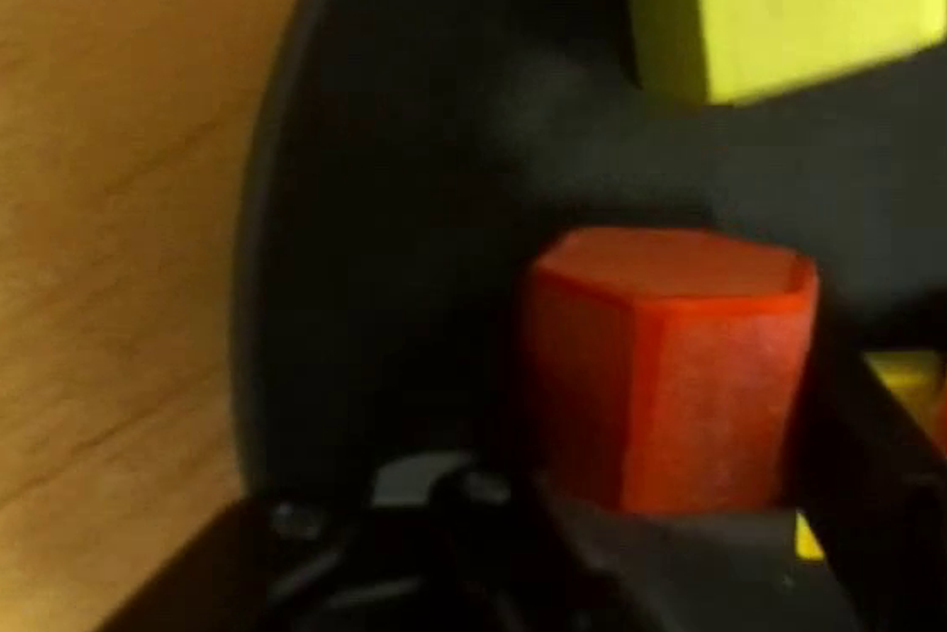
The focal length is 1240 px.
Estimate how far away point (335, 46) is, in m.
0.140
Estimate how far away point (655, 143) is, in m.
0.183
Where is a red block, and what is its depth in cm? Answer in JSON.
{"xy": [671, 311], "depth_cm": 14.6}
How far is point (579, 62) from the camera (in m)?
0.173
